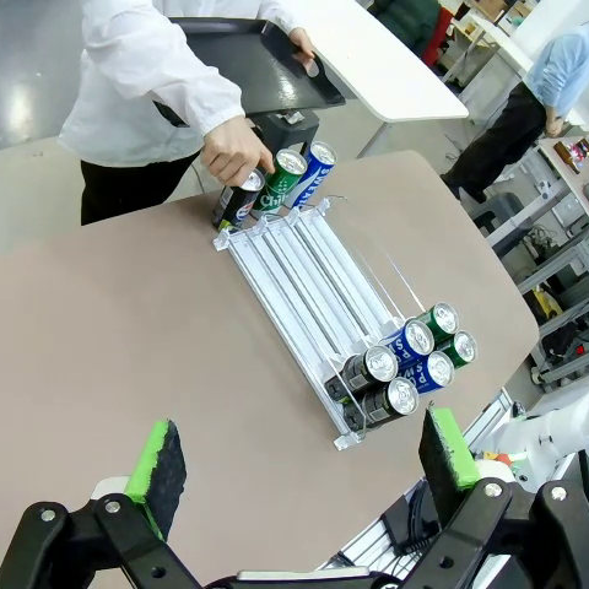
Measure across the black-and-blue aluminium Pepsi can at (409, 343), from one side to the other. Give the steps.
Actual size ≈ 5.0 cm
Edges: (399, 329), (420, 358)
Apparent size = sqrt((420 - 399)^2 + (358 - 329)^2) = 36 px
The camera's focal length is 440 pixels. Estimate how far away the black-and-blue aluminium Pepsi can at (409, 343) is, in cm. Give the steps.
Depth = focal length * actual size / apparent size = 440 * 5.0 / 36 = 61.1 cm
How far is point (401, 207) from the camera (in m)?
0.952
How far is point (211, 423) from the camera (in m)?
0.575
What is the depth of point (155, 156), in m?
0.837
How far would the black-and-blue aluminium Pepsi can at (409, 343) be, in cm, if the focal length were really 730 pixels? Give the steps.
Depth = focal length * actual size / apparent size = 730 * 5.0 / 36 = 101.4 cm
